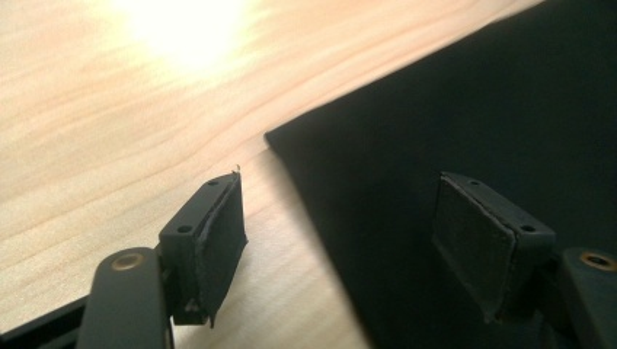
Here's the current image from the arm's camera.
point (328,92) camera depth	6.4 inches
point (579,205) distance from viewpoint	6.2 inches
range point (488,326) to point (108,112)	6.6 inches
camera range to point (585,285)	2.2 inches
